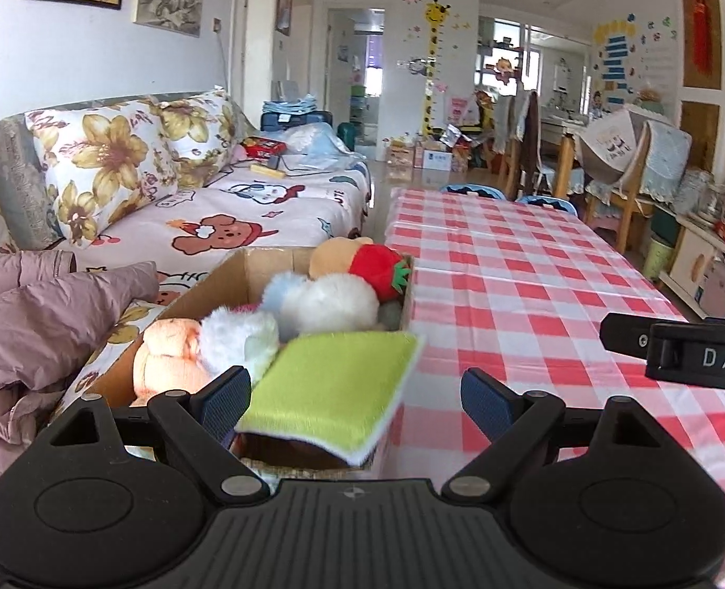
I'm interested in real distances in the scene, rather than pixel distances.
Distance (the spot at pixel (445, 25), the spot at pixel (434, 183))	1.8 m
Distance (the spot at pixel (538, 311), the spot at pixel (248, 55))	2.9 m
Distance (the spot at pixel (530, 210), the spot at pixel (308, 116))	1.3 m
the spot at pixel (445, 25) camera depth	3.3 m
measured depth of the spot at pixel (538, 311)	0.5 m
